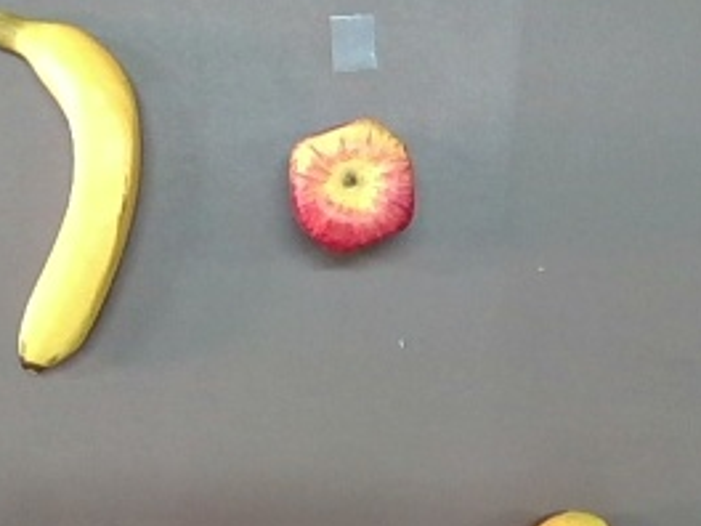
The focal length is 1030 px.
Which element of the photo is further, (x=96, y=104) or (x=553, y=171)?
(x=553, y=171)

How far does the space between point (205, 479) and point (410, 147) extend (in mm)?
220

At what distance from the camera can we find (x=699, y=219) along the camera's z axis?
59.4 centimetres

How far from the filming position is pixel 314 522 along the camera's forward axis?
582mm

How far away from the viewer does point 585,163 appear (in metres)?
0.59

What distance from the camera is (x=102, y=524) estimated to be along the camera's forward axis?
1.887 feet

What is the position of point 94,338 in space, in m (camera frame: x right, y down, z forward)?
(-0.145, 0.043, 0.575)

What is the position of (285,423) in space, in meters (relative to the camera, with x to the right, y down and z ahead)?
(-0.037, 0.092, 0.582)

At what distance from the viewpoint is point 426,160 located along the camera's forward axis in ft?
1.92

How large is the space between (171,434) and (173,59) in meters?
0.21

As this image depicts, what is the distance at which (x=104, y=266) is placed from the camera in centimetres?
54.9

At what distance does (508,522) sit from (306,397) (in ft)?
0.45

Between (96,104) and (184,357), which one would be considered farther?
(184,357)

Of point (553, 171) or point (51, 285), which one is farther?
point (553, 171)

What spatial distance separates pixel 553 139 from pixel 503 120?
3.0cm

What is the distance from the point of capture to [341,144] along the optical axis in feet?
1.72

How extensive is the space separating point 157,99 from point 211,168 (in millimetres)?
47

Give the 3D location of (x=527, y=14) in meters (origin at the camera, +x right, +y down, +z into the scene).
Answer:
(0.097, -0.135, 0.589)

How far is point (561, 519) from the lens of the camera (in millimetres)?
565

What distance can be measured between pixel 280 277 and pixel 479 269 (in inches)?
4.43

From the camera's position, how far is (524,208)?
23.19 inches
